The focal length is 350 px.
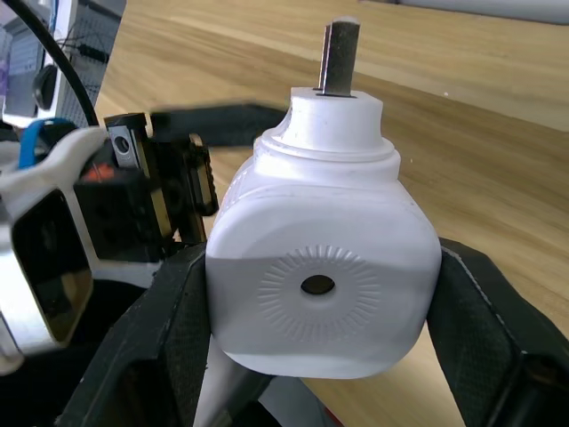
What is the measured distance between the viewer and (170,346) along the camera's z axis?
61 millimetres

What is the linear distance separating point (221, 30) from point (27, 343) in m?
0.373

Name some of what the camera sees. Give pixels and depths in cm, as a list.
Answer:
- mosquito repellent heater (321,276): 8.4 cm

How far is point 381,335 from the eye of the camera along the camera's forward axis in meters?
0.089

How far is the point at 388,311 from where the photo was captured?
0.280 ft

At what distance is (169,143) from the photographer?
0.444 ft

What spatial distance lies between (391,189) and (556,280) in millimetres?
174

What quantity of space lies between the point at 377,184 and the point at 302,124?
2.2 centimetres

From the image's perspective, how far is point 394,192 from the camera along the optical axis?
79 mm

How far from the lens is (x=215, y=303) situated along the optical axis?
8.6 cm

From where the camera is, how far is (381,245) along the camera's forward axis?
0.076 meters

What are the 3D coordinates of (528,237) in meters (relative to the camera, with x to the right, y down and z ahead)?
(0.142, 0.016, 0.200)

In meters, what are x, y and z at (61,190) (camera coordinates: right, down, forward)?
(-0.074, -0.007, 0.115)

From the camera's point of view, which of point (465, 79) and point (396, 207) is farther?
point (465, 79)

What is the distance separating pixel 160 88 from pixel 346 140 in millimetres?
433

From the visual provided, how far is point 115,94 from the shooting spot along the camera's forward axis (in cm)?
52.5

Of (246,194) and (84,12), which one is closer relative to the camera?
(246,194)

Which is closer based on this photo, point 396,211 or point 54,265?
point 396,211
